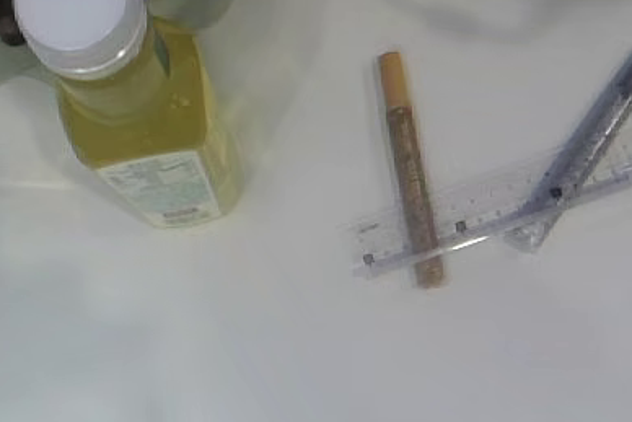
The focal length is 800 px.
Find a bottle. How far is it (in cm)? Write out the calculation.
Pixel: (137, 101)
Endpoints: (61, 113), (200, 52)
Size in the image = sqrt((200 - 61)**2 + (113 - 52)**2) = 152 px
True size ~ 5.9 cm
Depth = focal length * true size / size in the image = 800 * 5.9 / 152 = 31.1 cm
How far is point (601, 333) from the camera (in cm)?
40.8
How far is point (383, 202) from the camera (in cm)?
43.2
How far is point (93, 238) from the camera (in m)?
0.452
